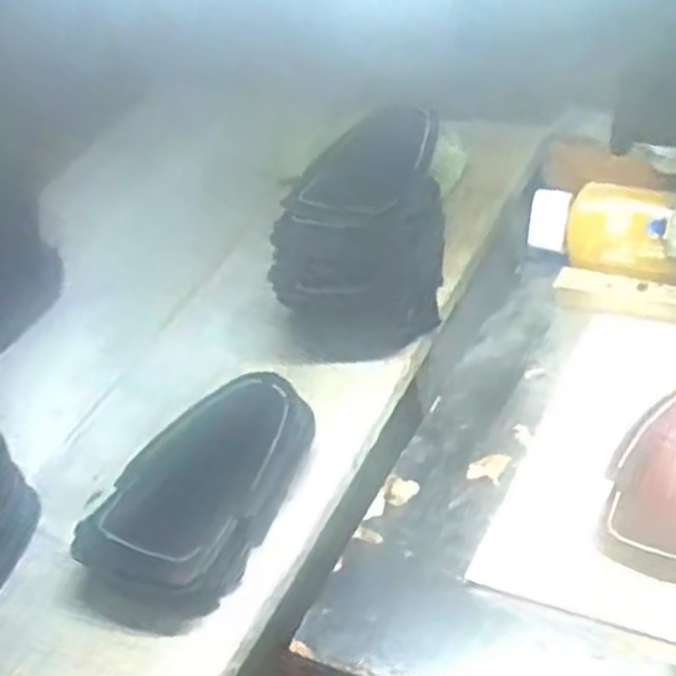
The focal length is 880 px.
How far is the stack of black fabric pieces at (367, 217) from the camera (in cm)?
69.9
